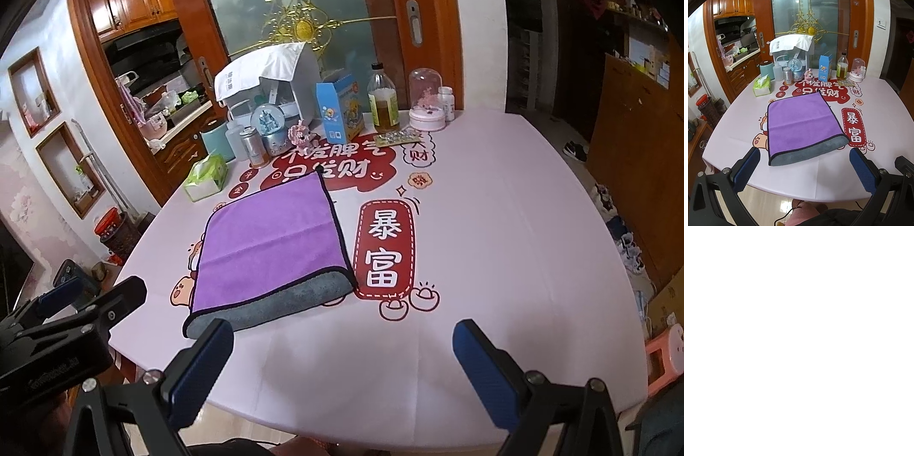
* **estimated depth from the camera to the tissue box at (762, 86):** 575 mm
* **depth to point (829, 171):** 295 mm
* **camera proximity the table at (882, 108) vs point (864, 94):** The table at (882, 108)
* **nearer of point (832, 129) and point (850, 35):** Point (832, 129)
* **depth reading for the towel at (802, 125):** 428 mm
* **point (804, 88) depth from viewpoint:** 627 mm
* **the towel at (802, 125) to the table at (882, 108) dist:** 470 mm
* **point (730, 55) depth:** 1175 mm
